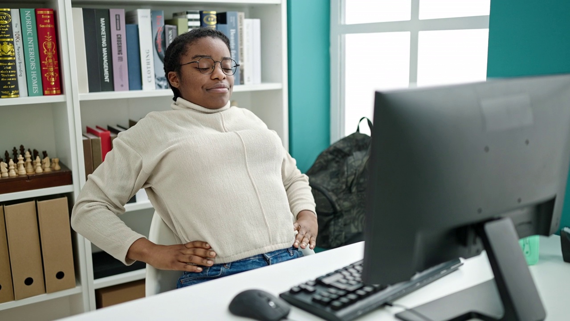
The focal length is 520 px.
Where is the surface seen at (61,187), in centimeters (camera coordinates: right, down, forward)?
(-90, 11, 208)

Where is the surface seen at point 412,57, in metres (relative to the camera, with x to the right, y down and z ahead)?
(0.56, -0.45, 2.27)

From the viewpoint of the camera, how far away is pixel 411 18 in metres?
2.25

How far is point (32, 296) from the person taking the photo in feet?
6.84

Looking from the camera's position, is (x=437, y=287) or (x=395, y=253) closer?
(x=395, y=253)

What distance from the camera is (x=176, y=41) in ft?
5.24

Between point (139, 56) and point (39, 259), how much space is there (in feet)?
3.00

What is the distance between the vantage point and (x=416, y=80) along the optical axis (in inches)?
89.7

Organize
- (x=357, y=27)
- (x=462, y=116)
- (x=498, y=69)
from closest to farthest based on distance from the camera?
1. (x=462, y=116)
2. (x=498, y=69)
3. (x=357, y=27)

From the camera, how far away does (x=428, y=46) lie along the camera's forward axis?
7.27 ft

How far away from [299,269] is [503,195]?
1.51 feet

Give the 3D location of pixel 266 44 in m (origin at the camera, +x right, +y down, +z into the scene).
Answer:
(-0.09, -0.58, 2.60)

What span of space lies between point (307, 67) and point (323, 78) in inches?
4.7

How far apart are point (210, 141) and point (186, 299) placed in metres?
0.56

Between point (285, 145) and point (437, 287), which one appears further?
point (285, 145)

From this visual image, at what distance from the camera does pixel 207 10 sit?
7.94 ft

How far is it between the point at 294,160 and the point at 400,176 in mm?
974

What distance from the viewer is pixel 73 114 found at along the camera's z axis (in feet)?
6.71

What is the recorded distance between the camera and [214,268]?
1.38 meters

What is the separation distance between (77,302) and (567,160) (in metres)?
2.03

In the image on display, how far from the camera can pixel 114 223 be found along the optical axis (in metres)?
1.38

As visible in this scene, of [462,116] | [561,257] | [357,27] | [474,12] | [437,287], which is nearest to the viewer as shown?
[462,116]

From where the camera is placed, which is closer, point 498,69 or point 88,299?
point 498,69
